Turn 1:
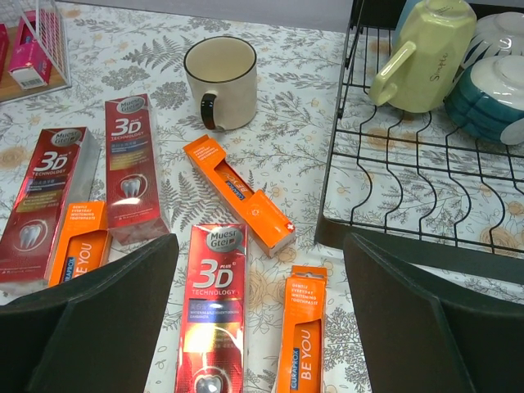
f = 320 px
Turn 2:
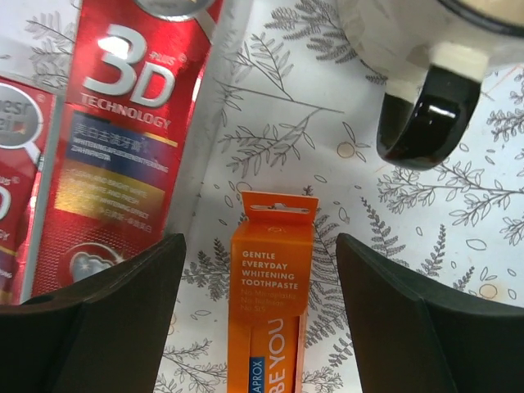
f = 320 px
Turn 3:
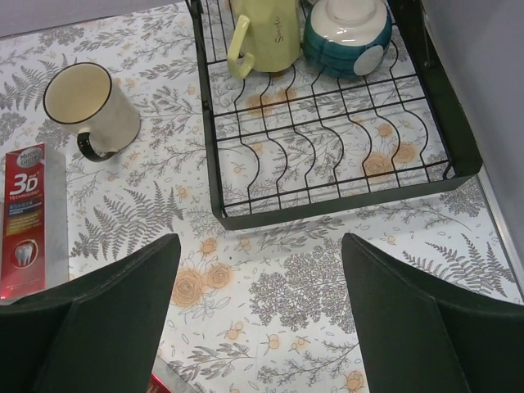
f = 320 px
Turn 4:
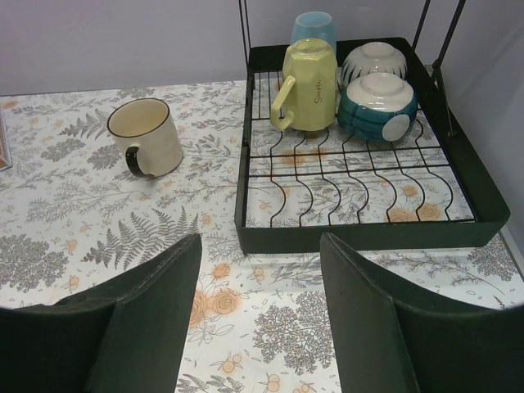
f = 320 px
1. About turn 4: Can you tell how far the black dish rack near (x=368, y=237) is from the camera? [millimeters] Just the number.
340
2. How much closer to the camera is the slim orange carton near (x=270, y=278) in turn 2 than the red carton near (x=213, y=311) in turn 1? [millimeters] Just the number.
137
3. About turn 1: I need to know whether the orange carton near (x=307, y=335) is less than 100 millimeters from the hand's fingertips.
No
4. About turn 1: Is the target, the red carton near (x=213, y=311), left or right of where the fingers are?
left
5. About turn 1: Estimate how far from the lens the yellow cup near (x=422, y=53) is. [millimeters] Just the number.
356
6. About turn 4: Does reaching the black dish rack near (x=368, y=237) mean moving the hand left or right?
right
